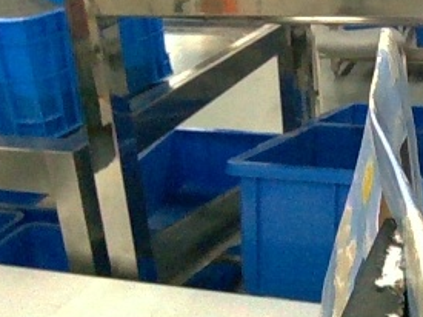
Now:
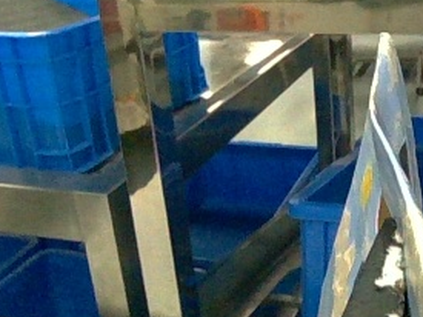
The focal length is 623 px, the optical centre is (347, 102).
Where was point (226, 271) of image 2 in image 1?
[182, 230]
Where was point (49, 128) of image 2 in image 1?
[26, 100]
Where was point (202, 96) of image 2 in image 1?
[166, 79]
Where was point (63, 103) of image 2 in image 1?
[38, 79]
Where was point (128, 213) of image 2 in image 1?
[91, 170]
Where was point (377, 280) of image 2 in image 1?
on the gripper
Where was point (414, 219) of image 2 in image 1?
on the gripper
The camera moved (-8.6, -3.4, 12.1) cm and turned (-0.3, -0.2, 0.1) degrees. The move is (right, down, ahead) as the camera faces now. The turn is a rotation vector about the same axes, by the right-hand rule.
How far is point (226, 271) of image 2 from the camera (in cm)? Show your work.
Same point in image 1: (182, 230)
Lens distortion: small
Corrected for the turn = (182, 230) rotated by (0.3, 0.2, -0.1) degrees = (185, 227)
Disparity in y = 227 − 271 = -44 px
Pixels from centre = 227 − 102 = 125 px
Depth = (focal length × move down − pixels from centre × move ahead) / disparity = (623 × (-3.4) − 125 × 12.1) / (-44) = (-2118.2 − 1512.5) / (-44) = -3630.7 / (-44) = 82.5 cm
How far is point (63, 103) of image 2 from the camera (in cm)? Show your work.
Same point in image 1: (38, 79)
Lens distortion: small
Corrected for the turn = (38, 79) rotated by (0.3, 0.2, -0.1) degrees = (41, 76)
Disparity in y = 76 − 103 = -27 px
Pixels from centre = 76 − 102 = -26 px
Depth = (focal length × move down − pixels from centre × move ahead) / disparity = (623 × (-3.4) − (-26) × 12.1) / (-27) = (-2118.2 − (-314.6)) / (-27) = -1803.6 / (-27) = 66.8 cm
